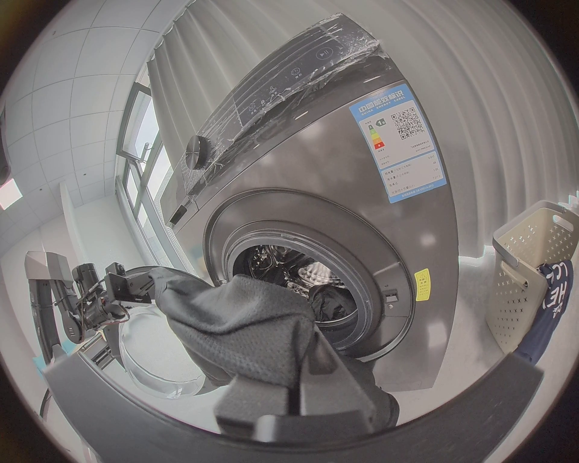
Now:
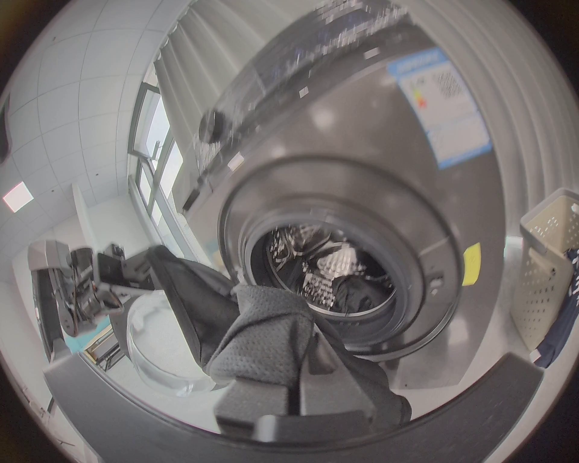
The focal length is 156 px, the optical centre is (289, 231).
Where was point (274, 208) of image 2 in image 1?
[251, 229]
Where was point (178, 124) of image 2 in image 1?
[167, 129]
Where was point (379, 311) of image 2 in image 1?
[348, 319]
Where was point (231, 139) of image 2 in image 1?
[213, 166]
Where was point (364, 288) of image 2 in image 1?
[338, 298]
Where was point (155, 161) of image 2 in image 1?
[143, 163]
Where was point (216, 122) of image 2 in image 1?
[201, 149]
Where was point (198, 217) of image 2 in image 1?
[184, 230]
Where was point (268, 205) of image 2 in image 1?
[246, 226]
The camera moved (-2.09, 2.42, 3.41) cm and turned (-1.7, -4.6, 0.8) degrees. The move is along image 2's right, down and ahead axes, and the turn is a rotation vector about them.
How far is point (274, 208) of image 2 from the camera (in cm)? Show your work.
In image 1: (251, 229)
Lens distortion: small
With the camera's turn undone = (251, 229) rotated by (1.7, 4.6, -0.8) degrees = (264, 225)
Parallax in y = 225 - 208 = 17 px
Pixels from centre = 225 - 231 = -6 px
Depth = (focal length * move down - pixels from centre * move ahead) / parallax = (156 * 2.42 - (-6) * 3.41) / 17 = (377.52 - (-20.46)) / 17 = 397.98 / 17 = 23.4 cm
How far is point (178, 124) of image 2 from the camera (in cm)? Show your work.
In image 1: (167, 129)
Lens distortion: too large to triangulate
Depth by eye ~ 95.9 cm
